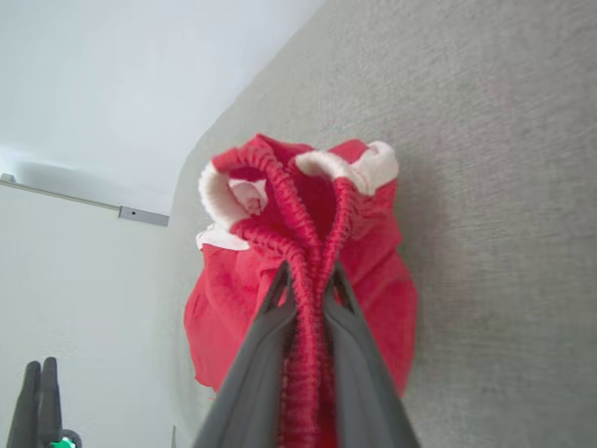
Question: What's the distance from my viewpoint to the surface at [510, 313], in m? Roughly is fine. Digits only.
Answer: 0.12

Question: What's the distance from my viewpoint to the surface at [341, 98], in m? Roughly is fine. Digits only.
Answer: 0.25

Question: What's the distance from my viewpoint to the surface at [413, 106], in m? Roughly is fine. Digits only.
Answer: 0.18

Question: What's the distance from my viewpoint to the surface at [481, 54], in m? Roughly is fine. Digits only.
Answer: 0.16

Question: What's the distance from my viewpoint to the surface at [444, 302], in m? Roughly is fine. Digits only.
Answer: 0.14

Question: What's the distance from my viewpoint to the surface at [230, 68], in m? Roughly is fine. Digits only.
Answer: 0.57

